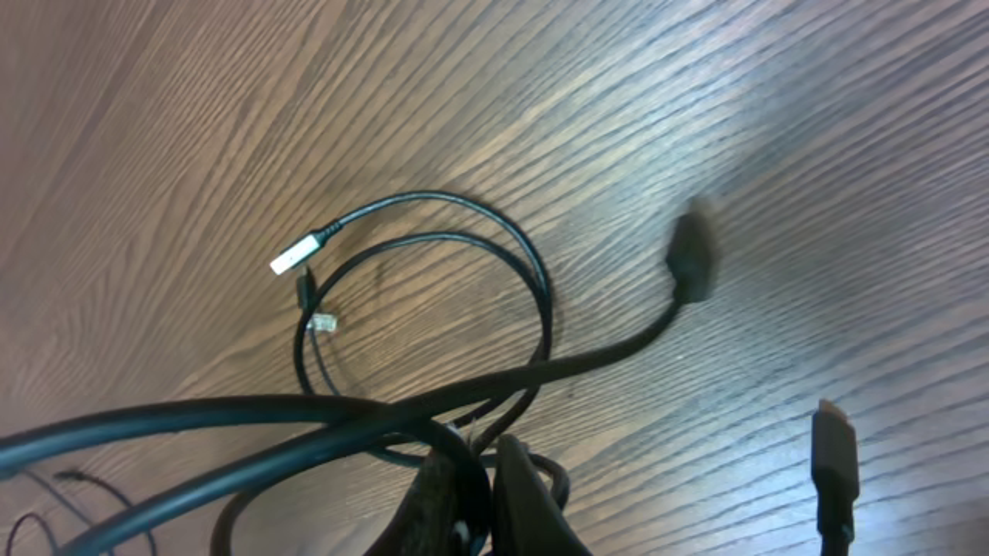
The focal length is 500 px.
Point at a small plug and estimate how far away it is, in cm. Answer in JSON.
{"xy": [691, 255], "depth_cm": 23.1}
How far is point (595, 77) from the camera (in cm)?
23.0
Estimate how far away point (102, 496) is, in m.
0.534
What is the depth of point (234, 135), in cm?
33.1
